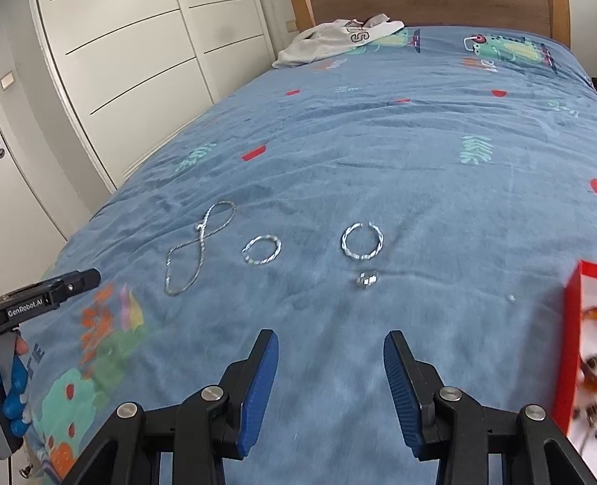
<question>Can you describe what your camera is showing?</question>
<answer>A silvery chain, two ring-shaped bands and a small shiny item lie on a blue patterned bed cover, with black and blue gripper jaws in front, part of a red-edged box at the right and another gripper-like device at the left.</answer>
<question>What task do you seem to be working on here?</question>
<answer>I seem to be picking up jewelry laid out on a bed, perhaps to put it in a box.</answer>
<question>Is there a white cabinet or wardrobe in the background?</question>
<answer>Yes, there is a white one at the upper left.</answer>
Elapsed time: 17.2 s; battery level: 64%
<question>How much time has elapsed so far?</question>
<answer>17.2 s</answer>
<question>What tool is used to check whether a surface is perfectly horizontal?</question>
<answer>A spirit level</answer>
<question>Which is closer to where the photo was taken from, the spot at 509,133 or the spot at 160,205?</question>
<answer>the spot at 509,133</answer>
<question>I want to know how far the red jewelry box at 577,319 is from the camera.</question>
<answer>12.9 centimetres</answer>
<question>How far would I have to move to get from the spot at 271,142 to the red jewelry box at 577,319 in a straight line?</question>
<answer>50.0 centimetres</answer>
